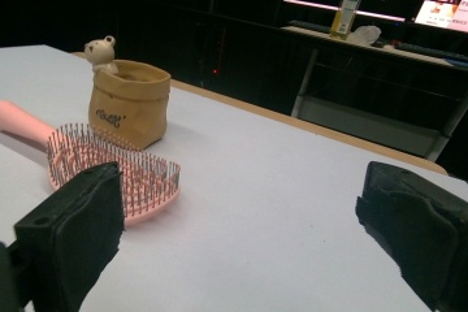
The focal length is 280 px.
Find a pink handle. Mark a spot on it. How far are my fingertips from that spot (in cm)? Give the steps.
Where the fingertips would meet: at (240, 172), depth ≈ 11.2 cm
Pink handle: at (8, 117), depth ≈ 27.5 cm
Ahead = object depth - fingertip depth = 27.5 - 11.2 = 16.3 cm
Right of the fingertips ≈ -21.4 cm
Down from the fingertips ≈ -4.4 cm
Distance = sqrt(ahead^2 + right^2 + down^2) = sqrt(16.3^2 + (-21.4)^2 + (-4.4)^2) = 27.3 cm
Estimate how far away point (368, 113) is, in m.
1.593
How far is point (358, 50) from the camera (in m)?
1.027
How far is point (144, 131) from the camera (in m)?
0.296
